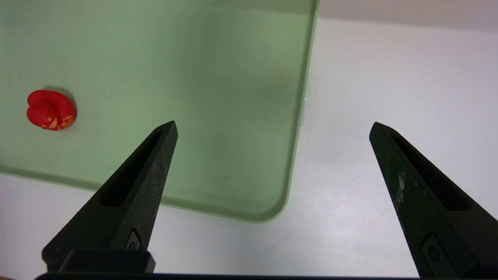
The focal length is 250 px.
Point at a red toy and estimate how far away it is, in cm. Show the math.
Pixel: (50, 109)
Opposite edges: (50, 130), (53, 90)
Apparent size = √((53 − 50)² + (130 − 90)²) = 40 px
Physical size ≈ 4.7 cm
Depth = focal length × physical size ÷ apparent size = 250 × 4.7 ÷ 40 = 29.4 cm
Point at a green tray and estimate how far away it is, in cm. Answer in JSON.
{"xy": [233, 77], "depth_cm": 27.9}
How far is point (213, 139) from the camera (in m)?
0.285
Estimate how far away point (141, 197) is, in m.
0.078
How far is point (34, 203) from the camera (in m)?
0.319
